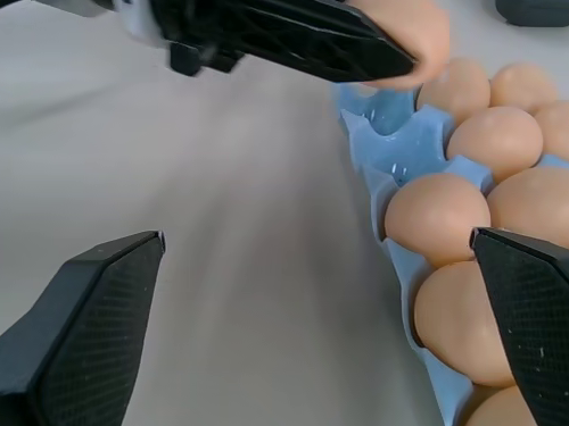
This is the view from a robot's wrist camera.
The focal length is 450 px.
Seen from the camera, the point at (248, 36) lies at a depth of 162 millimetres.
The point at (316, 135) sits 277 millimetres from the camera.
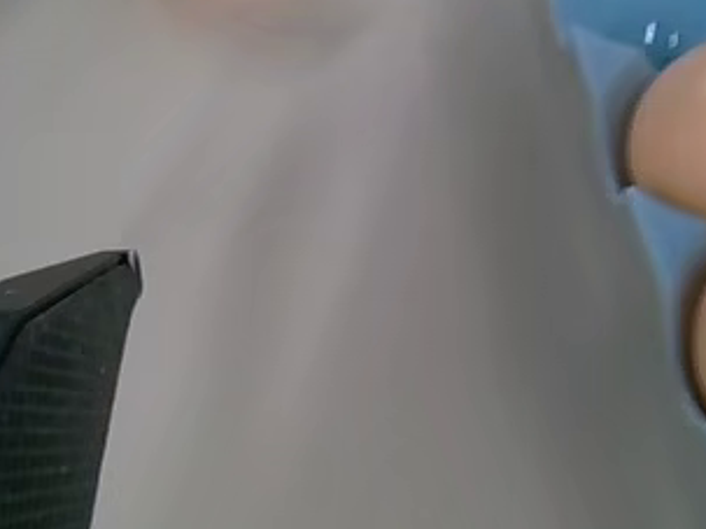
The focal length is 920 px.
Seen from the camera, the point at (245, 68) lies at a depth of 241 millimetres.
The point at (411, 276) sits 197 millimetres from the camera.
